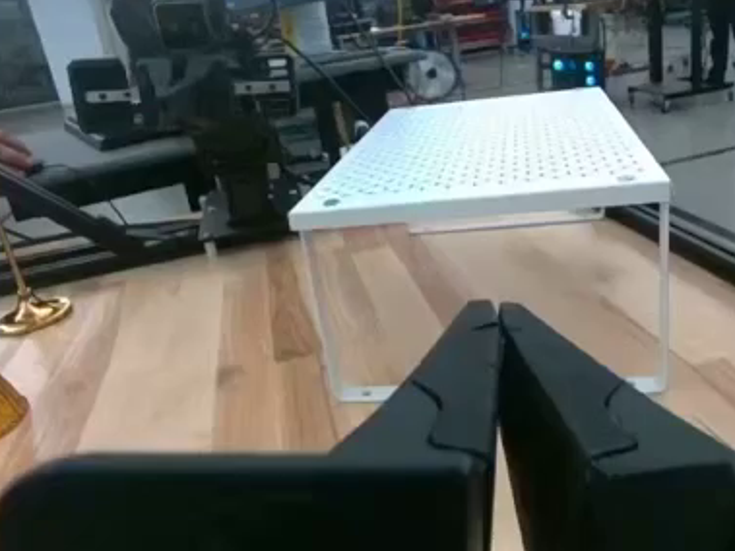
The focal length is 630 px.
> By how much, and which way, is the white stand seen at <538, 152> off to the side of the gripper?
right 5.8cm
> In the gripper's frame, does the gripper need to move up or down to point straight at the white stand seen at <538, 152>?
down
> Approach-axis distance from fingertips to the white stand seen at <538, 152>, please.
around 32.4cm
